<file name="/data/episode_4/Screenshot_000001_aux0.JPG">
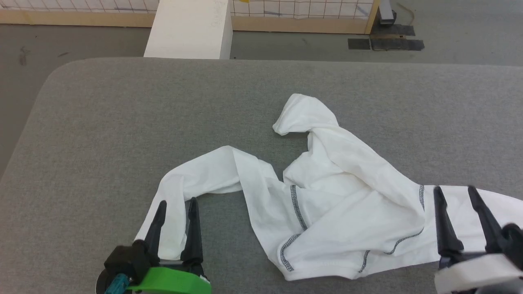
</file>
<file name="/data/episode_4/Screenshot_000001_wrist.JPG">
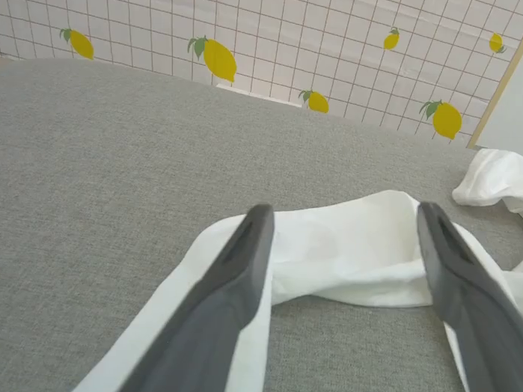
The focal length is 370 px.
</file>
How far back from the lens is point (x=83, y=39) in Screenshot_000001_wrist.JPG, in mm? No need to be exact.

Roughly 968 mm.

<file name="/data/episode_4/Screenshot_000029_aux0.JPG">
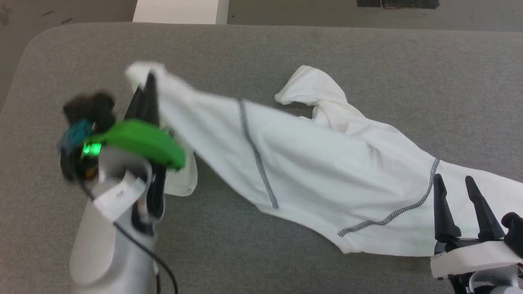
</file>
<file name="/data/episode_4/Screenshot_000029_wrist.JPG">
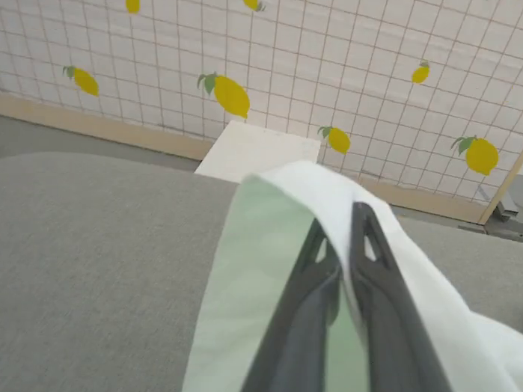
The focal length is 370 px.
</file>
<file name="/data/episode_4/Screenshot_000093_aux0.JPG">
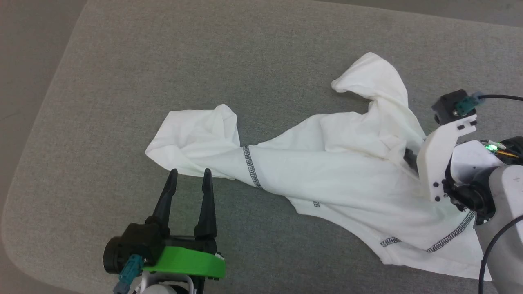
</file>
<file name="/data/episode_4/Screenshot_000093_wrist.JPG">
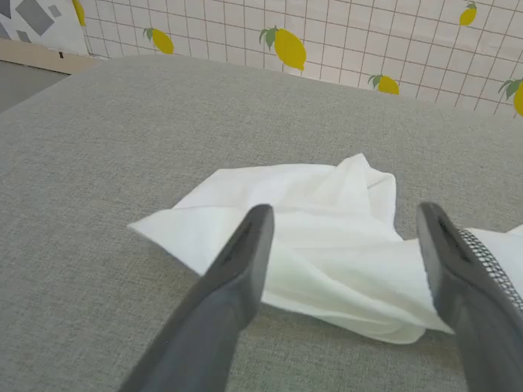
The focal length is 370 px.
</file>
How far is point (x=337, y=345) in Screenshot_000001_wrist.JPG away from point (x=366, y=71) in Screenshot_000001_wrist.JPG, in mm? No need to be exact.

Roughly 792 mm.

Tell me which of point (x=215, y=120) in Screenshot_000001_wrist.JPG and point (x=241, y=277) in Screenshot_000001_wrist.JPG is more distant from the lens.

Point (x=215, y=120) in Screenshot_000001_wrist.JPG.

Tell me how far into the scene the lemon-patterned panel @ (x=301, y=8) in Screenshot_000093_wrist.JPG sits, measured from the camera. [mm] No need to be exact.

Roughly 817 mm.

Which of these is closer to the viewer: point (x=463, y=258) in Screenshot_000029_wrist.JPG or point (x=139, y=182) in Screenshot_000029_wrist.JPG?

Point (x=463, y=258) in Screenshot_000029_wrist.JPG.

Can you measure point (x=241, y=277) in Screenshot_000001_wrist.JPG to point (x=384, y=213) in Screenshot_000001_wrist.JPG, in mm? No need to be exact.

Roughly 174 mm.

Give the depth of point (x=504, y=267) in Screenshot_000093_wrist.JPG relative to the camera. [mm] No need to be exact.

Roughly 135 mm.

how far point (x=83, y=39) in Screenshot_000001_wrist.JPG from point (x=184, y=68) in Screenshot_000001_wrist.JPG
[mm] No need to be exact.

Roughly 254 mm.

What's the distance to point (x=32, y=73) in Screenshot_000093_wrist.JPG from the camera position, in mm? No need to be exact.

Roughly 1196 mm.

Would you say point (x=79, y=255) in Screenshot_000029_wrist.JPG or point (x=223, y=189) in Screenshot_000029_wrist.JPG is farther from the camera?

Point (x=223, y=189) in Screenshot_000029_wrist.JPG.

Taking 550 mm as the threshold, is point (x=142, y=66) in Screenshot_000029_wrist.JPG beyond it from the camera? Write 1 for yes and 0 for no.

1

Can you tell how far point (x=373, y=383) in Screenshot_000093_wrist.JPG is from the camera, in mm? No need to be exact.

Roughly 153 mm.

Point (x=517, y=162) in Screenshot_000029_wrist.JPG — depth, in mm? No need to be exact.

Roughly 753 mm.

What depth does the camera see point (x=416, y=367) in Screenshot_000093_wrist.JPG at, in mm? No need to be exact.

Roughly 156 mm.

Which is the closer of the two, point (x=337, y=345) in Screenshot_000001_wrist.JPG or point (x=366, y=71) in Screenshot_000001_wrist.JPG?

Point (x=337, y=345) in Screenshot_000001_wrist.JPG.

